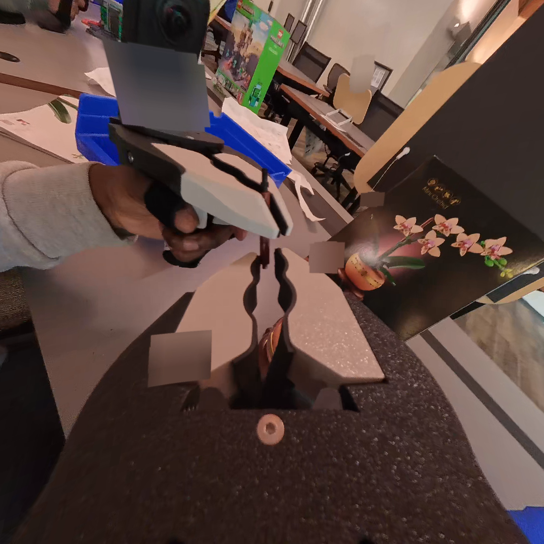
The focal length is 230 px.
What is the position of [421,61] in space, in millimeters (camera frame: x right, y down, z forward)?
(2561, -3593, 3904)

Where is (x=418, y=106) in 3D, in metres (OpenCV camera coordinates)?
(0.250, -0.283, 0.391)

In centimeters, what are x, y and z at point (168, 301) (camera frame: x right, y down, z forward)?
(-13.4, 3.8, 29.6)

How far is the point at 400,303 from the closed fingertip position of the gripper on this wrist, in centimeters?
26.5

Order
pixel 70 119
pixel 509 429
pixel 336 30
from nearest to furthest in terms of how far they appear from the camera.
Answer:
1. pixel 70 119
2. pixel 509 429
3. pixel 336 30

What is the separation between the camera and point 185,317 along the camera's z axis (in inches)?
3.22

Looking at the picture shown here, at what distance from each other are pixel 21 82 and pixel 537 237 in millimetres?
845

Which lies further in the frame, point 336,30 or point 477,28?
point 336,30

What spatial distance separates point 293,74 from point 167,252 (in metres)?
2.593

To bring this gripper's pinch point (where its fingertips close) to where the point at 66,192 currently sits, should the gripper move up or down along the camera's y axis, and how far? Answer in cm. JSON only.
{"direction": "up", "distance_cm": 5.4}

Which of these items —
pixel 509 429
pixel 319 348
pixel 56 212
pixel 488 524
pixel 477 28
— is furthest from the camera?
pixel 477 28

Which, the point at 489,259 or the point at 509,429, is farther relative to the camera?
the point at 509,429

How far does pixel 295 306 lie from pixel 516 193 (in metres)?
0.433

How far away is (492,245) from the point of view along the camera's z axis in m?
0.290

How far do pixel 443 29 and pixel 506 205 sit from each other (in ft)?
17.995

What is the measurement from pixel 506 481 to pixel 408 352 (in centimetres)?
54.0

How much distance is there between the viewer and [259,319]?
0.342 m

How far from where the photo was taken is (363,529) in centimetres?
3.7

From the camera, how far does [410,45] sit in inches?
146.65

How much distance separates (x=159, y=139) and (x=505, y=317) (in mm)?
3989

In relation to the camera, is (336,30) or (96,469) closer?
(96,469)

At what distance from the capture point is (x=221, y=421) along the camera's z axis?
1.99 inches

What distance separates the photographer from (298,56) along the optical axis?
9.032 ft

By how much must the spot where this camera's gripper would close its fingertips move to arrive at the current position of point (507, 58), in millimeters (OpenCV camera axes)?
(337, -293, 181)

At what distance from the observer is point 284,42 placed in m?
0.771

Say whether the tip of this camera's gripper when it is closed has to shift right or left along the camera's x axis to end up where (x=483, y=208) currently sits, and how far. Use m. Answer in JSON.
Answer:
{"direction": "right", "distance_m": 0.279}

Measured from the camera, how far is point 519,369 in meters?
2.116
